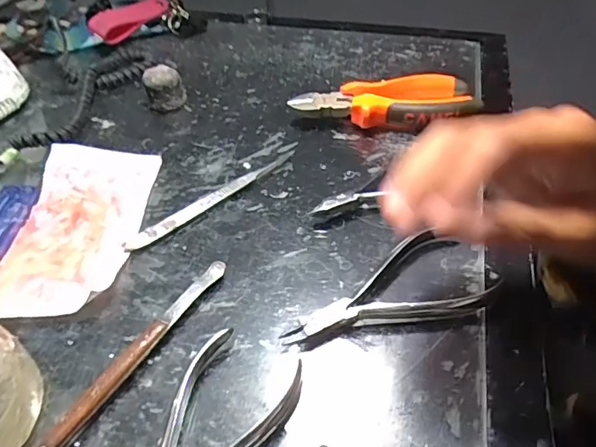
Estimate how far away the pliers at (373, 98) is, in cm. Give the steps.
Edge pixels: (291, 108), (469, 88)
Real span parallel to the image plane ≈ 15.0 cm
Span in the image = sqrt((469 - 291)^2 + (108 - 88)^2) = 179 px
Focal length ≈ 470 px
Distance from the camera = focal length * real span / span in the image = 470 * 15.0 / 179 = 39.4 cm
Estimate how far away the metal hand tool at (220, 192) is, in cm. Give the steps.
Edge pixels: (124, 250), (294, 152)
Real span parallel to the image plane ≈ 13.7 cm
Span in the image = sqrt((294 - 124)^2 + (250 - 152)^2) = 196 px
Distance from the camera = focal length * real span / span in the image = 470 * 13.7 / 196 = 32.9 cm
